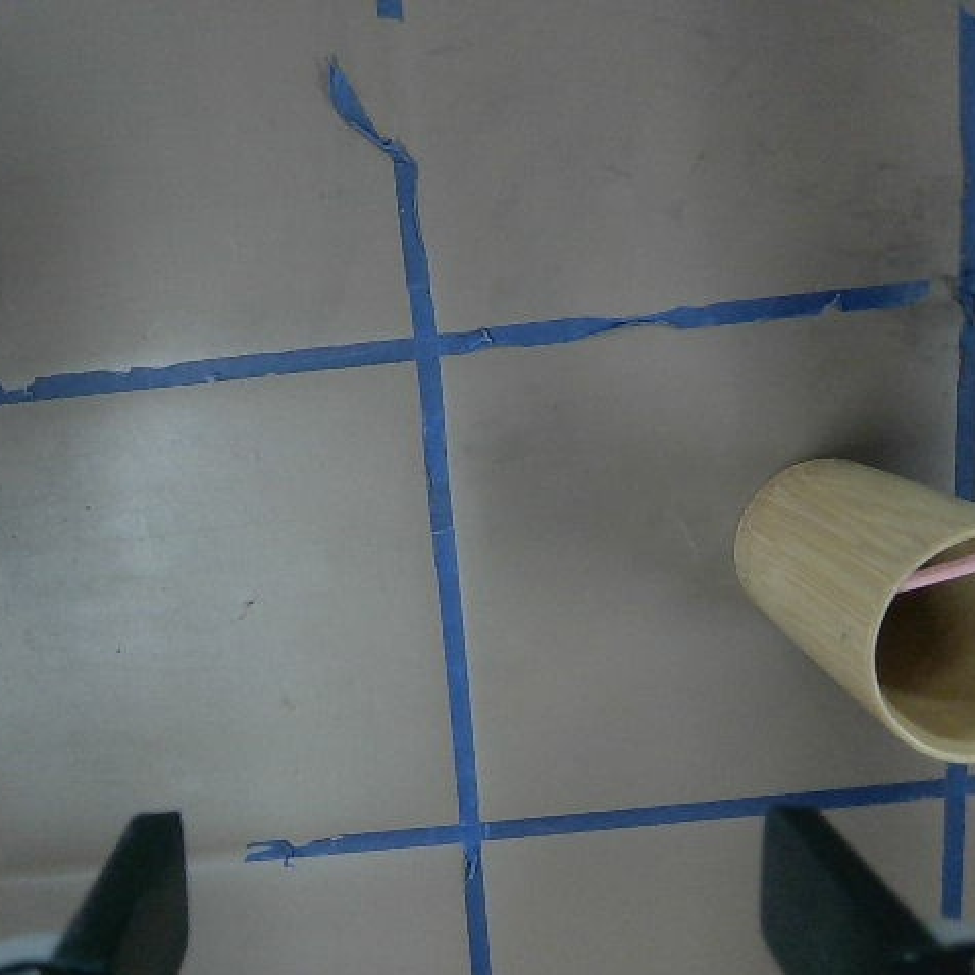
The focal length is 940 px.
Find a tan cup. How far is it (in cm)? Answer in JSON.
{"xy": [945, 661], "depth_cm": 37.1}
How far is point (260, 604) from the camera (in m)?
0.442
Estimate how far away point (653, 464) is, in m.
0.427
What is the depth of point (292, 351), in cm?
41.7
